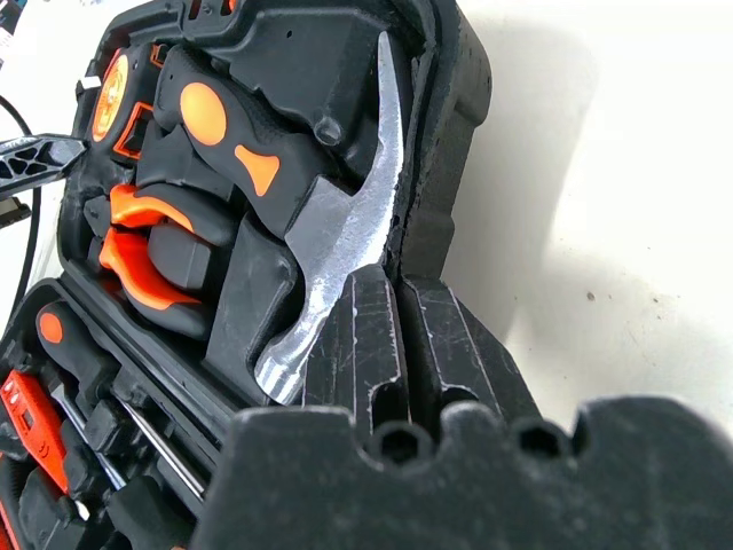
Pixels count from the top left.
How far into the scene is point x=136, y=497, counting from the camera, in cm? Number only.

15.9

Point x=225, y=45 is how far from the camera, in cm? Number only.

16.1

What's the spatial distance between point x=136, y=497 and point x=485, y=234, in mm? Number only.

151

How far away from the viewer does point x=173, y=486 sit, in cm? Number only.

15.4

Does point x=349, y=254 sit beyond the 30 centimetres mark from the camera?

no

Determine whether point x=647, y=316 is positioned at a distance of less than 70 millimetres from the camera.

no

